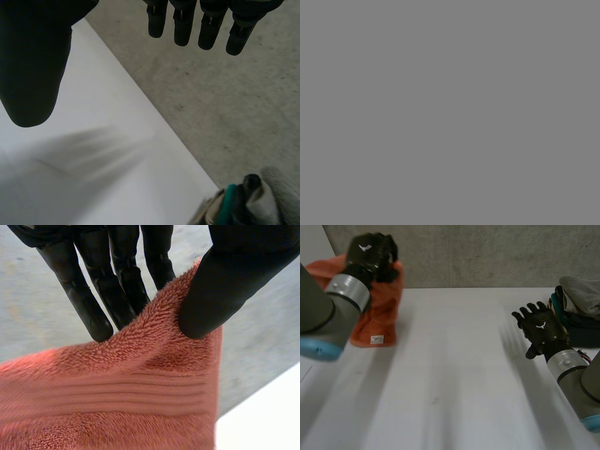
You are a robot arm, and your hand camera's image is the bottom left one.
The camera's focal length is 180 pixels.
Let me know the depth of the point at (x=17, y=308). 53.5 centimetres
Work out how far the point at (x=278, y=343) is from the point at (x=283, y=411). 34.2 centimetres
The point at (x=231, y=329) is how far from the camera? 69.2 centimetres
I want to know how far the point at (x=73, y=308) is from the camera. 57.1 centimetres
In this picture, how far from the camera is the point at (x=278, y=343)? 73.1 centimetres
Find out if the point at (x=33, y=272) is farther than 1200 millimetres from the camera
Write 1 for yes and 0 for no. 0
